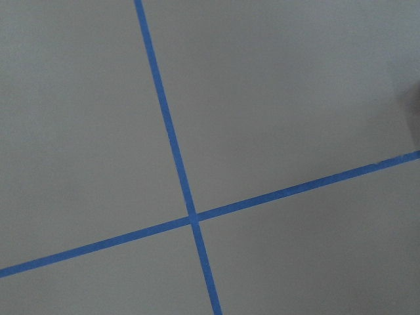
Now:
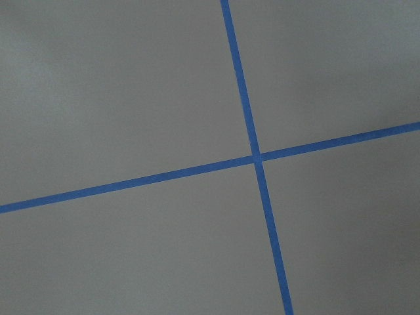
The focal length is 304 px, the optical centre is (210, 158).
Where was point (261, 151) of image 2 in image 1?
[197, 212]
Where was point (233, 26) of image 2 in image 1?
[161, 89]
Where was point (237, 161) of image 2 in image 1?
[174, 223]
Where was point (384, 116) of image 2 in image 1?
[314, 167]
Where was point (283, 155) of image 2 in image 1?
[219, 214]
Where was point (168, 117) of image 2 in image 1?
[102, 184]
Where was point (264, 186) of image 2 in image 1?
[202, 247]
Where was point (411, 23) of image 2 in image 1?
[332, 75]
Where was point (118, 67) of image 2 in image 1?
[50, 137]
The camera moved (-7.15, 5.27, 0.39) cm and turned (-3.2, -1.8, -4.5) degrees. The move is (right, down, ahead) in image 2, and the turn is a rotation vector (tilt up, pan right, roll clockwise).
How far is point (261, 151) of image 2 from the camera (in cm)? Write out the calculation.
In image 1: (197, 212)
Lens distortion: small
Corrected for the turn = (197, 212) rotated by (3.2, 1.8, 4.5) degrees = (203, 194)
Disparity in x = 203 - 261 = -58 px
Pixels from centre = 203 - 210 = -7 px
Depth = (focal length * move right - pixels from centre * move ahead) / disparity = (304 * (-7.15) - (-7) * 0.39) / (-58) = (-2173.6 - (-2.73)) / (-58) = -2170.87 / (-58) = 37.4 cm
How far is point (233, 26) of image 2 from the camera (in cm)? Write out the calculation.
In image 1: (161, 89)
Lens distortion: small
Corrected for the turn = (161, 89) rotated by (3.2, 1.8, 4.5) degrees = (176, 68)
Disparity in x = 176 - 233 = -57 px
Pixels from centre = 176 - 210 = -34 px
Depth = (focal length * move right - pixels from centre * move ahead) / disparity = (304 * (-7.15) - (-34) * 0.39) / (-57) = (-2173.6 - (-13.26)) / (-57) = -2160.34 / (-57) = 37.9 cm
